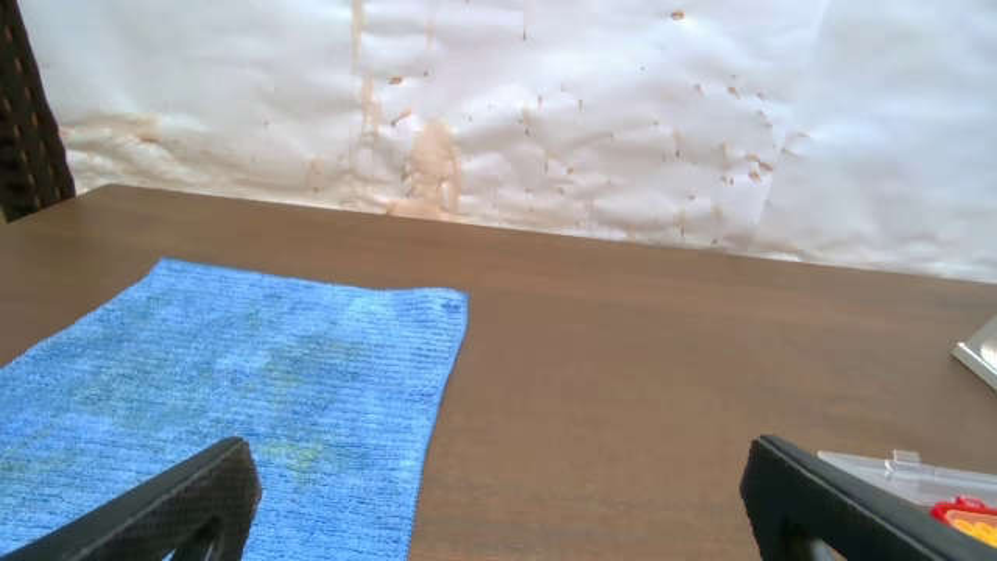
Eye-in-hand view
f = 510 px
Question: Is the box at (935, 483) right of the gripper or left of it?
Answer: right

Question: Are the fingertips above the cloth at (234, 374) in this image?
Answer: no

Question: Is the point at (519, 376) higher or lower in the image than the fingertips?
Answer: higher

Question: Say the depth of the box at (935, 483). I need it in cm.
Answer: 31.9 centimeters

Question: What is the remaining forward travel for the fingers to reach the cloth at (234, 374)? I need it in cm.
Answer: 20.6 centimeters

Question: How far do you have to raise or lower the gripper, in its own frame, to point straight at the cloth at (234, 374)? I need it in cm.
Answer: down: 14.3 centimeters

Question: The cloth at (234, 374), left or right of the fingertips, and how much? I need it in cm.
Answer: left: 19.3 centimeters

